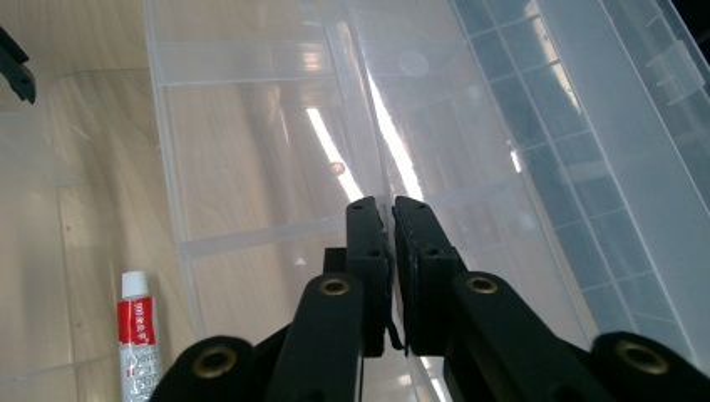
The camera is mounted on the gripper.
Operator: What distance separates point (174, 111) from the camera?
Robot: The depth is 28.7 centimeters.
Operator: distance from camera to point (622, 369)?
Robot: Estimated at 5.4 centimeters.
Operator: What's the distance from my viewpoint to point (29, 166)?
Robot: Estimated at 25.0 centimeters.
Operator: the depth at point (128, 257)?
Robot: It's 25.0 centimeters away.
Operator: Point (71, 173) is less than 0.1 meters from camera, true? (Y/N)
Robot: N
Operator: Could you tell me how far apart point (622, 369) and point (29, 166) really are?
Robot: approx 33.3 centimeters
